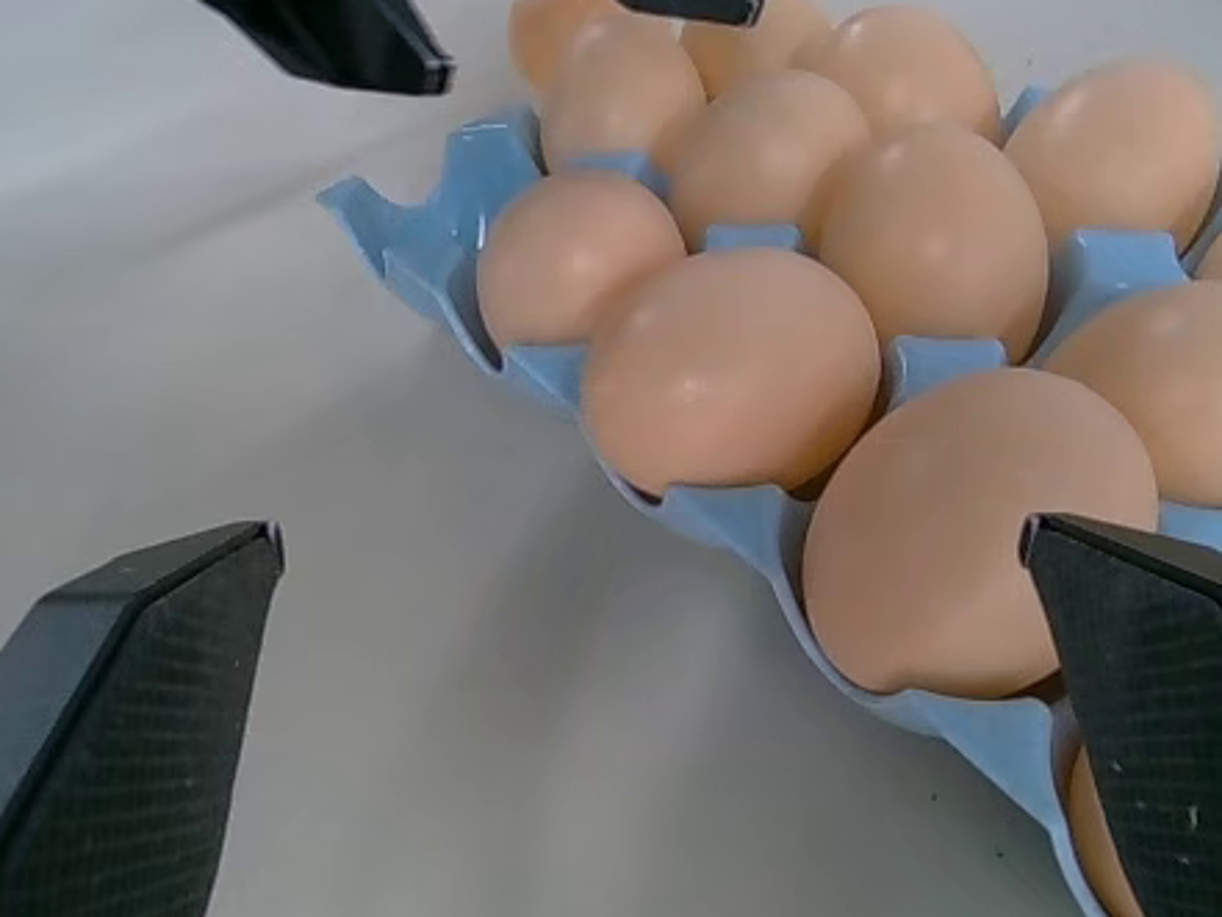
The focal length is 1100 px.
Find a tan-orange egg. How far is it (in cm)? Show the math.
Position in the image: (935, 239)
Edge pixels: (825, 217), (1044, 251)
Apparent span = √((1044 − 825)² + (251 − 217)²) = 222 px
True span ≈ 3.5 cm
Depth = focal length × true span / apparent span = 1100 × 3.5 / 222 = 17.3 cm
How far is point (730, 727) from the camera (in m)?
0.176
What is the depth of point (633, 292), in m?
0.173
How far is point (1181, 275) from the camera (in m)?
0.173
